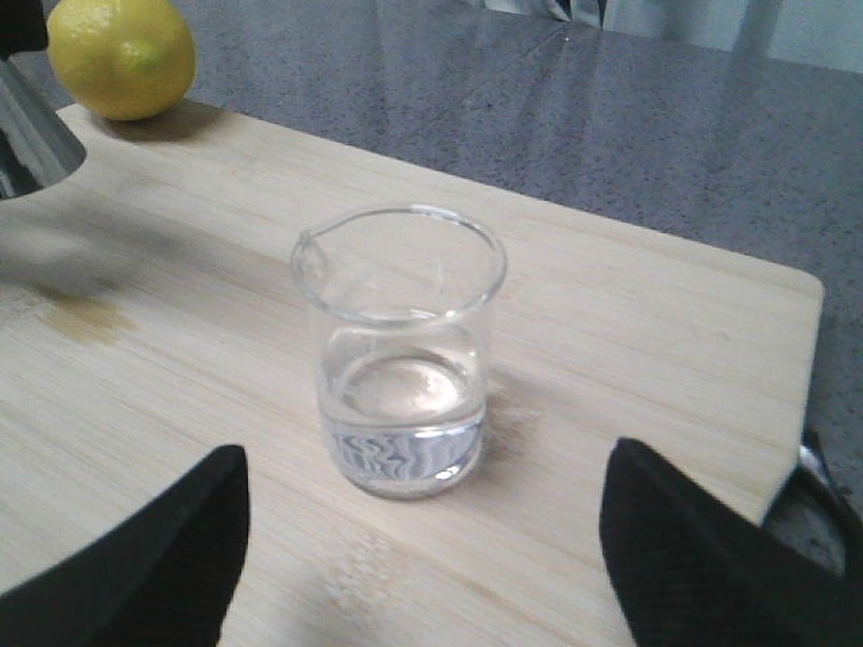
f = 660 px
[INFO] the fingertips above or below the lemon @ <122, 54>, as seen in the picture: below
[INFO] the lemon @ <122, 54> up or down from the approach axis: up
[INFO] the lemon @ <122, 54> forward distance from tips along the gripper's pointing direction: 8.8 in
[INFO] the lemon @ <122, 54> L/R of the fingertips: left
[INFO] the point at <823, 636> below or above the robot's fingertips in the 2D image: below
